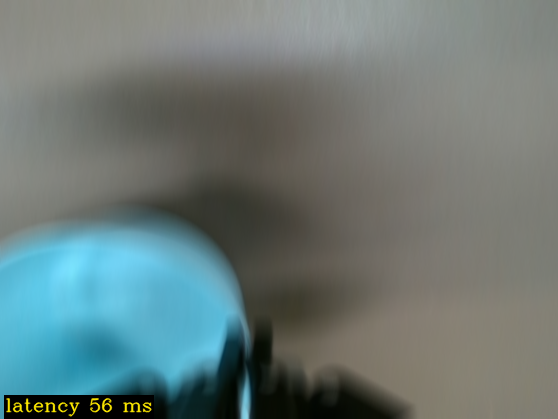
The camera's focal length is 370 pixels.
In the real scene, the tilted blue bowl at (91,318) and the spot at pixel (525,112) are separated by 0.231 m, point to point.
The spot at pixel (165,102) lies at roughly 0.154 m from the camera.
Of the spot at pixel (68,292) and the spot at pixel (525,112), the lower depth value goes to the spot at pixel (525,112).
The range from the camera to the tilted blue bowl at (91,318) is 0.196 m.
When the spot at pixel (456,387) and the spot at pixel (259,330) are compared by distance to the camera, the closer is the spot at pixel (259,330).
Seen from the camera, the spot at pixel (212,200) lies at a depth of 0.170 m.
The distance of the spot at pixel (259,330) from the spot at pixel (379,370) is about 0.083 m.
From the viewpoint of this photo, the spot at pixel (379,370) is 0.197 m away.
